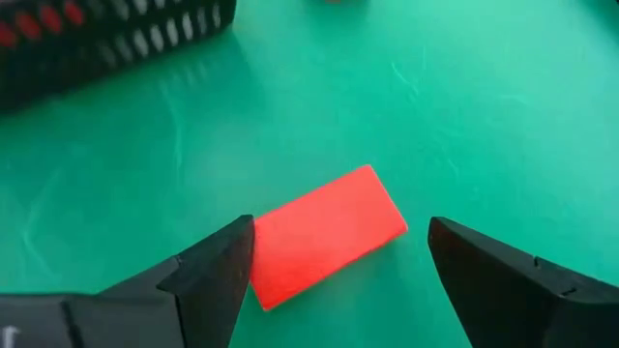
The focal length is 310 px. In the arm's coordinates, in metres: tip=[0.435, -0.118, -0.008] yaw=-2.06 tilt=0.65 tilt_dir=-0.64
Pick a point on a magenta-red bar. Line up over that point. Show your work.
Magenta-red bar: pixel (324, 235)
Spot straight below the gripper: (340, 229)
Gap right in the image: about -0.007 m
Gap up in the image: about -0.002 m
Image right, in the arm's axes = (cos(yaw), sin(yaw)) = (cos(-2.06), sin(-2.06)) = (-0.470, -0.883)
Image up, in the arm's axes = (-sin(yaw), cos(yaw)) = (0.883, -0.470)
Move = gap right * image right + gap up * image up = -0.007 * (-0.470, -0.883) + (-0.002) * (0.883, -0.470) = (0.002, 0.007) m
Goal = tip + move = (0.435, -0.118) + (0.002, 0.007) = (0.437, -0.111) m
Length of the move = sqrt(0.002^2 + 0.007^2) = 0.007 m
Already lined up (within 0.02 m)? 0.007 < 0.02, so yes
